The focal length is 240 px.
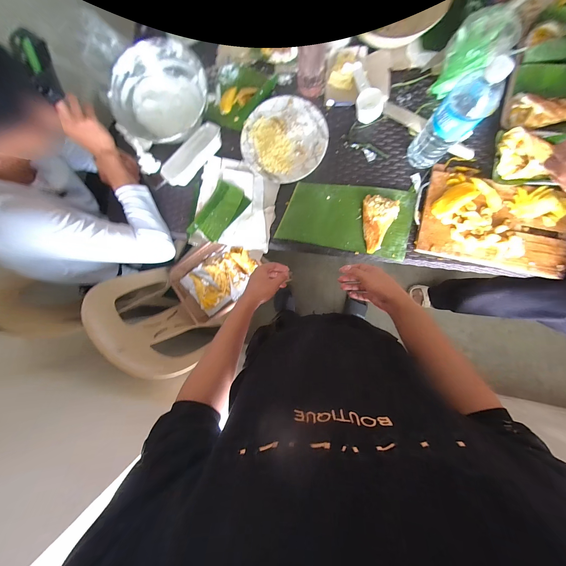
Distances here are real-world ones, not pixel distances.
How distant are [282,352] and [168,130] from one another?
0.654 m

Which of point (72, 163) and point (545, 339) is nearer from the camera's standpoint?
point (72, 163)

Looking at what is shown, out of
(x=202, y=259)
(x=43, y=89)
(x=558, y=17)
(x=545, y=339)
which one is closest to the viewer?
(x=43, y=89)

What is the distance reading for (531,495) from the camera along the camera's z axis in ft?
0.746

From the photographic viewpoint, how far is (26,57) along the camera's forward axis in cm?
39.4

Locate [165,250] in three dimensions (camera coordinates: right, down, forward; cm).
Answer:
(-31.8, -8.8, 65.8)

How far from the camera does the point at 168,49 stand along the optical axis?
579 millimetres

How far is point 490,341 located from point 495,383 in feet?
0.748

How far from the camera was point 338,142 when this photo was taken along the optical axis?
63.0 centimetres

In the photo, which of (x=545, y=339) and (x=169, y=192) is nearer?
(x=169, y=192)

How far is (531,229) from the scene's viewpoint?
57.9 centimetres

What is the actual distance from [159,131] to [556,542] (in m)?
0.939

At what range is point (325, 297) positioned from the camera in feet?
4.197

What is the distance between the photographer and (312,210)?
635 mm

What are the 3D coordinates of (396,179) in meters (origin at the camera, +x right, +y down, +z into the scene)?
(0.288, -0.263, 0.615)

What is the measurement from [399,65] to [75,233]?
33.87 inches

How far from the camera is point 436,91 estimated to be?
1.883 ft

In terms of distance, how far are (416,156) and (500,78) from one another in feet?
0.678

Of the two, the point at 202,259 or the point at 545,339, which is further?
the point at 545,339

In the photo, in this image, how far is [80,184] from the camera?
0.723 m

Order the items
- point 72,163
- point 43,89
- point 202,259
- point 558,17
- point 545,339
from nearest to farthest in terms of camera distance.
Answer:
point 43,89, point 558,17, point 72,163, point 202,259, point 545,339

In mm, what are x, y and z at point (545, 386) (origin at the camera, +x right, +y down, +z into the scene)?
(1276, 502, 1182)

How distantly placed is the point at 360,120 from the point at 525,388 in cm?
150.6
